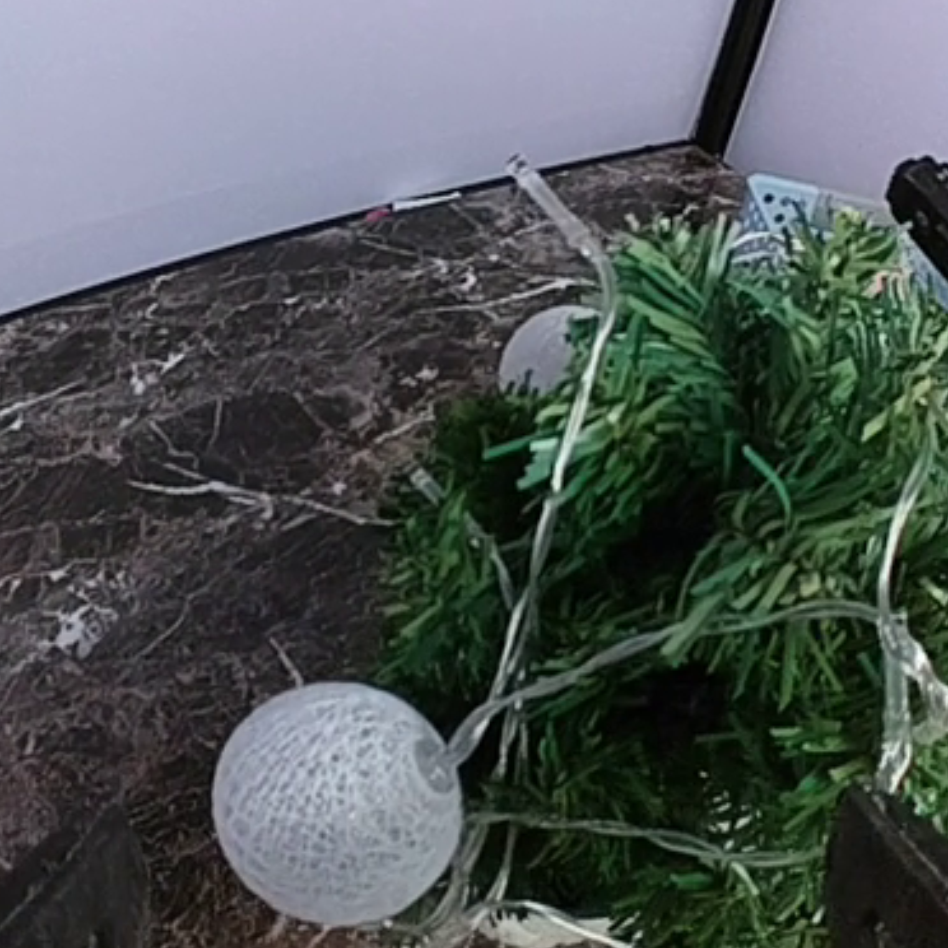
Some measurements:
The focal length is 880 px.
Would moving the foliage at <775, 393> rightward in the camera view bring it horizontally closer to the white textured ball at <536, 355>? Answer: no
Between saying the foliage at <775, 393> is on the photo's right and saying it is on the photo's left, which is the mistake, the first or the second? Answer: the second
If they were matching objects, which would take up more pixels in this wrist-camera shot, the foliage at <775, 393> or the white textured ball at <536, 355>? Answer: the foliage
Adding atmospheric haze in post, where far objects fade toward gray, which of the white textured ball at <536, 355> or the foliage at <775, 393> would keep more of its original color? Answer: the foliage
